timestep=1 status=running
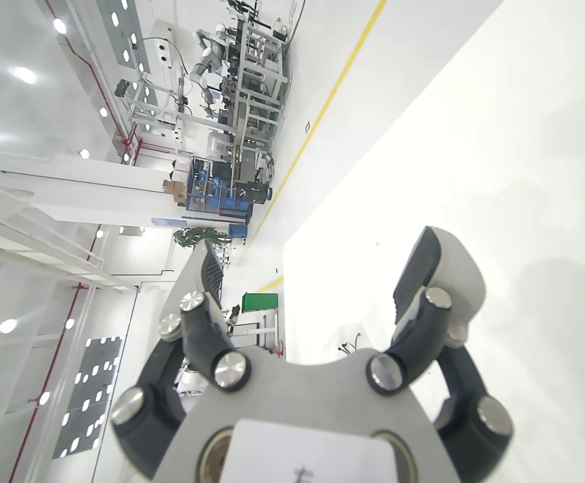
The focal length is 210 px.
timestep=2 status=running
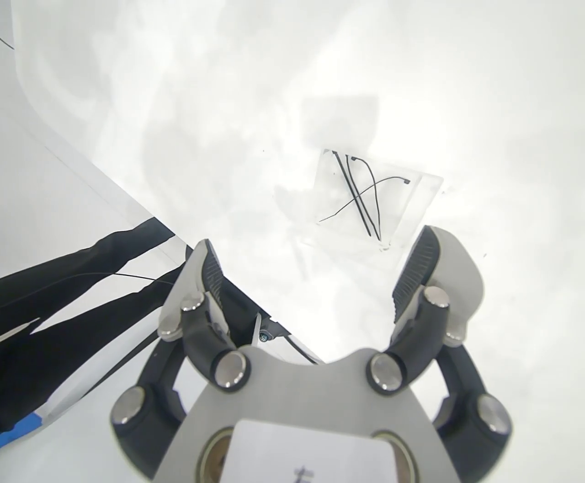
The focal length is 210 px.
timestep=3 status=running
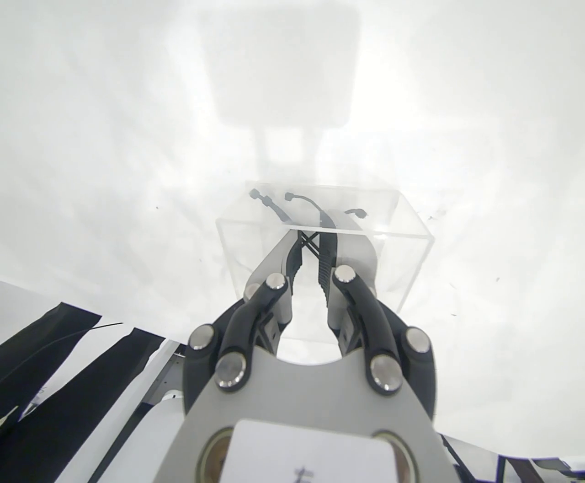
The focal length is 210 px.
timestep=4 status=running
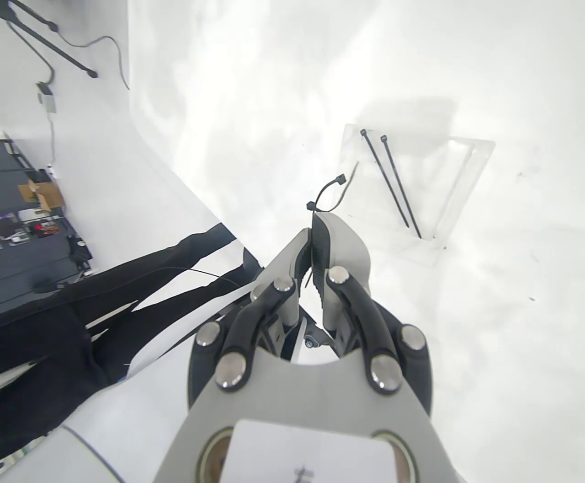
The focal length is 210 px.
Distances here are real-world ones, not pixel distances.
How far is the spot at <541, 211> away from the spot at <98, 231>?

Approx. 4.07 m

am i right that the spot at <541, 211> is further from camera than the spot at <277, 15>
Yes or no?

No

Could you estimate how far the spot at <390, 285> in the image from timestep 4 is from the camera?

Approx. 0.22 m

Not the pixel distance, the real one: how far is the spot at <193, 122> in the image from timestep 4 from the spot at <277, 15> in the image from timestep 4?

Approx. 0.17 m

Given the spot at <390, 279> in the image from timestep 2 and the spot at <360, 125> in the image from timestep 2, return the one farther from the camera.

The spot at <390, 279> in the image from timestep 2

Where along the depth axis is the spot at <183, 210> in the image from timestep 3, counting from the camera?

Approx. 0.14 m

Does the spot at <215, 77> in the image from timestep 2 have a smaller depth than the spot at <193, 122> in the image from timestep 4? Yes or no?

Yes

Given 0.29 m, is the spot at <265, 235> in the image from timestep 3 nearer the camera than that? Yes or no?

Yes

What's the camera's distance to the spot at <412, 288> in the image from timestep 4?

Approx. 0.21 m

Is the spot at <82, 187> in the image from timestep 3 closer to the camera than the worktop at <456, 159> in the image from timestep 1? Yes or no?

Yes

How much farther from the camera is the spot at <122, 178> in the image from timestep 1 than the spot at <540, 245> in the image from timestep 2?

4.48 m

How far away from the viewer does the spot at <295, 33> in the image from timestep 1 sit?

Approx. 3.45 m

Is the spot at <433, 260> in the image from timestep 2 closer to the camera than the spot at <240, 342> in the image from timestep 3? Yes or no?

No

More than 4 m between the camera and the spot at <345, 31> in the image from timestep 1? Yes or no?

No

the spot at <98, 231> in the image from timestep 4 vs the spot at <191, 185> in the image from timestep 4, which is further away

The spot at <98, 231> in the image from timestep 4

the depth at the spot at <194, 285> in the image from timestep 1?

Approx. 0.09 m

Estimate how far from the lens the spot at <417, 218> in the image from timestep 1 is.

Approx. 0.28 m

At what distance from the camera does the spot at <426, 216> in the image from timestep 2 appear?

Approx. 0.19 m

